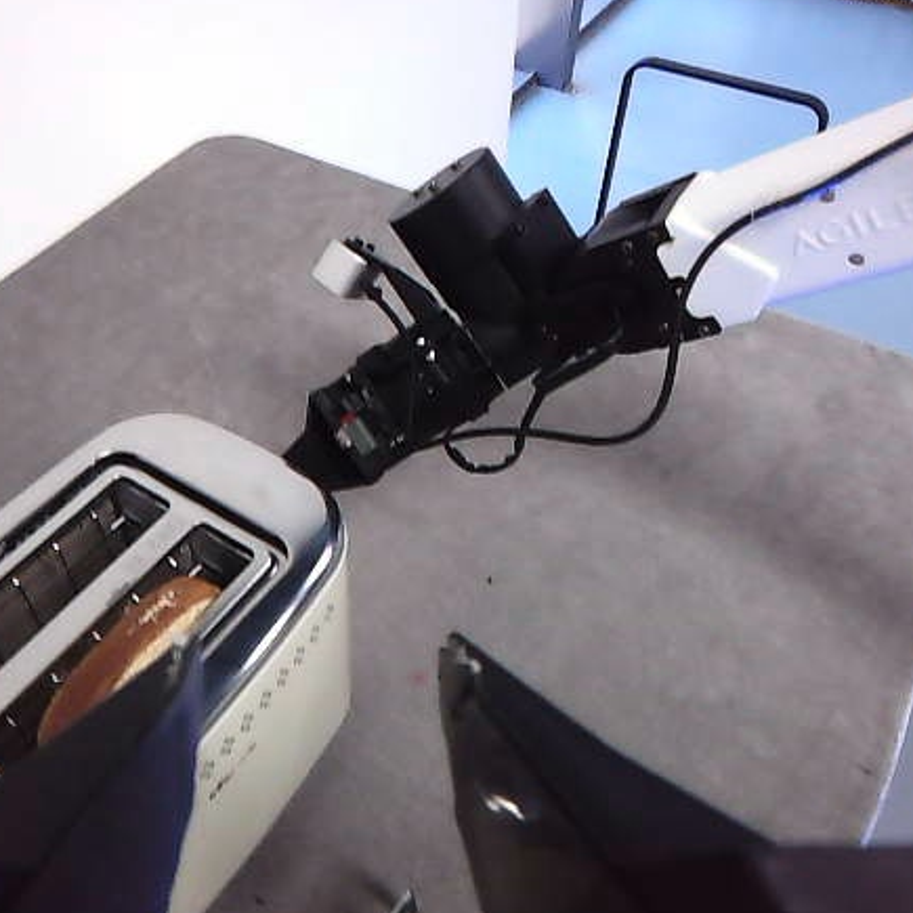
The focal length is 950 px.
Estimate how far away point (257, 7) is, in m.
1.04
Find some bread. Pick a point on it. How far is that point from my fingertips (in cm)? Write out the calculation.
Where the fingertips would meet: pixel (321, 667), depth ≈ 13.3 cm
Bread: pixel (168, 609), depth ≈ 42.3 cm
Forward = object depth - fingertip depth = 42.3 - 13.3 = 29.0 cm
Right of the fingertips ≈ -6.8 cm
Down from the fingertips ≈ 3.3 cm
Distance = √(forward² + right² + down²) = √(29.0² + (-6.8)² + 3.3²) = 30.0 cm
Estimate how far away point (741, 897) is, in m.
0.06
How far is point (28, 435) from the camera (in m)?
0.75
